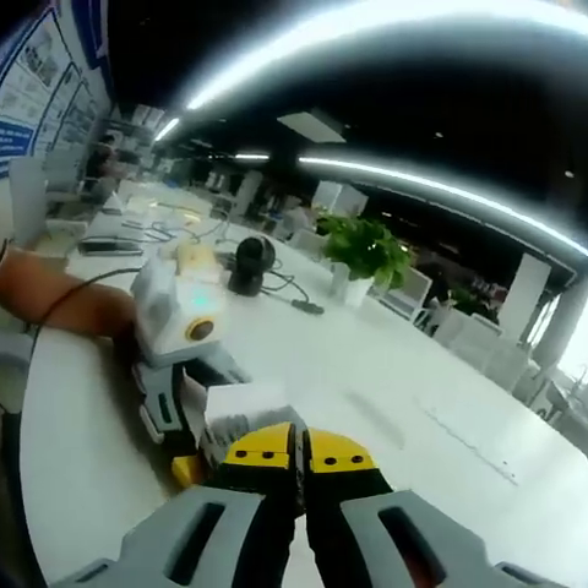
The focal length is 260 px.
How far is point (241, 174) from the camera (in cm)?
470.3
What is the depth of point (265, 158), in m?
4.629
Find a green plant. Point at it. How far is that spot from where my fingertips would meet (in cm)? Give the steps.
Where the fingertips would meet: at (331, 407), depth ≈ 12.8 cm
Green plant: at (360, 244), depth ≈ 81.6 cm
Forward = object depth − fingertip depth = 81.6 − 12.8 = 68.8 cm
Right of the fingertips ≈ 15.4 cm
Down from the fingertips ≈ -24.0 cm
Straight-line distance = √(forward² + right² + down²) = √(68.8² + 15.4² + (-24.0)²) = 74.5 cm
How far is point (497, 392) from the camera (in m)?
0.693
